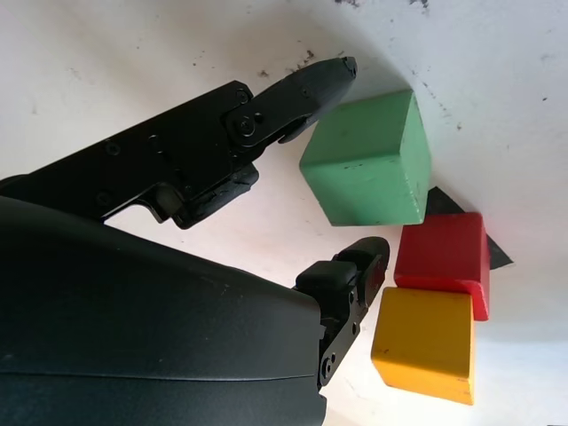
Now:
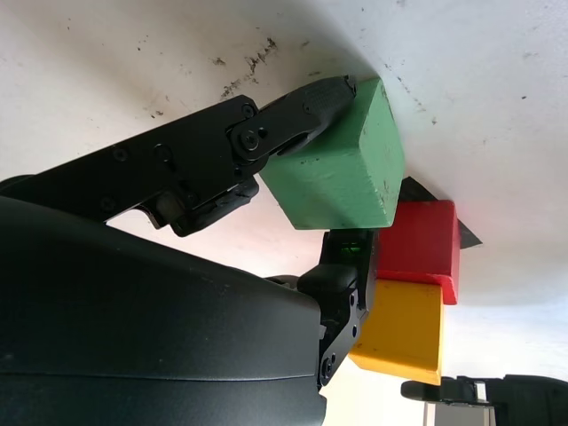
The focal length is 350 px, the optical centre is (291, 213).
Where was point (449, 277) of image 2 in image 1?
[478, 283]
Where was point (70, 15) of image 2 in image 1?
[141, 37]
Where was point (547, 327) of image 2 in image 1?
out of view
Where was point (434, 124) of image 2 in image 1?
[459, 130]
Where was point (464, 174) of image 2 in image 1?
[490, 182]
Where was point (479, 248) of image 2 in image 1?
[510, 268]
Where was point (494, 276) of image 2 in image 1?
[528, 303]
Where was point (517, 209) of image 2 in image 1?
[547, 222]
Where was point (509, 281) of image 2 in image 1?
[545, 310]
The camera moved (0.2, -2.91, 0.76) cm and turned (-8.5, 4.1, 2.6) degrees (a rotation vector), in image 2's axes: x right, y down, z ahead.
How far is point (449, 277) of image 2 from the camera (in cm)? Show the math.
Same point in image 1: (478, 283)
Lens distortion: small
Corrected for the turn = (478, 283) rotated by (8.5, -4.1, -2.6) degrees = (446, 221)
Parallax in y = 221 - 277 = -56 px
Pixels from centre = 221 - 213 = 8 px
Depth = (focal length * move down - pixels from centre * move ahead) / parallax = (350 * (-2.91) - 8 * 0.76) / (-56) = (-1018.5 - 6.08) / (-56) = -1024.58 / (-56) = 18.3 cm
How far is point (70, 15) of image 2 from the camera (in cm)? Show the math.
Same point in image 1: (141, 37)
Lens distortion: small
Corrected for the turn = (141, 37) rotated by (8.5, -4.1, -2.6) degrees = (84, -33)
Parallax in y = -33 - 15 = -48 px
Pixels from centre = -33 - 213 = -246 px
Depth = (focal length * move down - pixels from centre * move ahead) / parallax = (350 * (-2.91) - (-246) * 0.76) / (-48) = (-1018.5 - (-186.96)) / (-48) = -831.54 / (-48) = 17.3 cm
